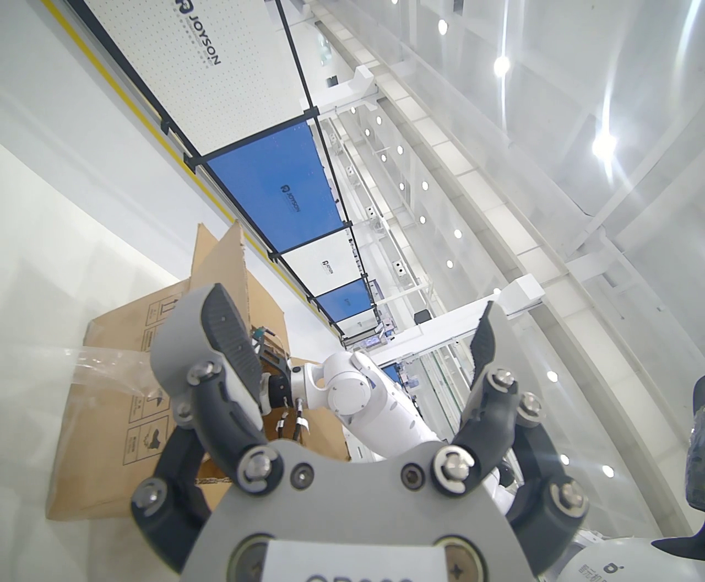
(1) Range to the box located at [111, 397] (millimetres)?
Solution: approximately 289 millimetres
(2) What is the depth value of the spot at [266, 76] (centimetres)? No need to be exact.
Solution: approximately 186 centimetres
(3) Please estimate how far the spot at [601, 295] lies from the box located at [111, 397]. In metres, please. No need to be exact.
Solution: approximately 8.60 metres
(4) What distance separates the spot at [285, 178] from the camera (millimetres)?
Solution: approximately 2627 millimetres
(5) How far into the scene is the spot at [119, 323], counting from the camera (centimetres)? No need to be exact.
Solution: approximately 35 centimetres
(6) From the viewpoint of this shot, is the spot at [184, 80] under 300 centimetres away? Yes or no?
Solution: yes
